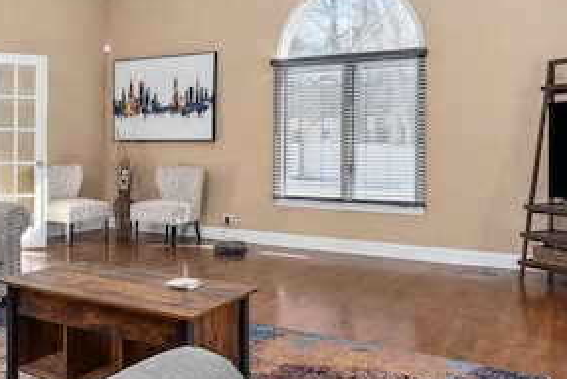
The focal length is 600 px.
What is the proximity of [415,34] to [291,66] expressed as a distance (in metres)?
1.25

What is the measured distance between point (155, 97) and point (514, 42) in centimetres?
375

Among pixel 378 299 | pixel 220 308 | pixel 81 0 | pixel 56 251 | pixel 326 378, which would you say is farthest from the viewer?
pixel 81 0

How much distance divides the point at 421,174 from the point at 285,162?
137 centimetres

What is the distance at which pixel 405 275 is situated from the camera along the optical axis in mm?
4961

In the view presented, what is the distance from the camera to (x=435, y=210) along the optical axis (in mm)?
5511

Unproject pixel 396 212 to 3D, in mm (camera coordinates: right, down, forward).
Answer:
(1012, 191, 5670)

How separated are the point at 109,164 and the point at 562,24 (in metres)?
4.92

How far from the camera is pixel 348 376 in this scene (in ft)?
9.32

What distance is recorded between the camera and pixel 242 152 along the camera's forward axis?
6.30 meters

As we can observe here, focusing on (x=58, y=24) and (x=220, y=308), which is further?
(x=58, y=24)

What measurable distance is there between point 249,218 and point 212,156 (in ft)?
2.60

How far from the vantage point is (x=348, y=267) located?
5.20 meters

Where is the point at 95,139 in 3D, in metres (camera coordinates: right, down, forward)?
(-2.26, -0.61, 6.91)

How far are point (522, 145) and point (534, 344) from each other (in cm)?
221

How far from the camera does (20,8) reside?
5834 millimetres

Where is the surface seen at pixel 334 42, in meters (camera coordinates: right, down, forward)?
(0.49, -1.47, 5.90)

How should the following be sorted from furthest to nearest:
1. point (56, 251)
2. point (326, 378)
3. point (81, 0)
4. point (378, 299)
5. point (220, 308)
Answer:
1. point (81, 0)
2. point (56, 251)
3. point (378, 299)
4. point (326, 378)
5. point (220, 308)

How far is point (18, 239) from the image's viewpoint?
3.68 m

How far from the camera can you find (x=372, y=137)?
5770mm

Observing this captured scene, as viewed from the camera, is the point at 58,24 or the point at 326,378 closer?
the point at 326,378

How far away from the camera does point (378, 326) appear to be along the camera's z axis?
11.8ft

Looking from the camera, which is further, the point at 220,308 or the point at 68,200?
the point at 68,200
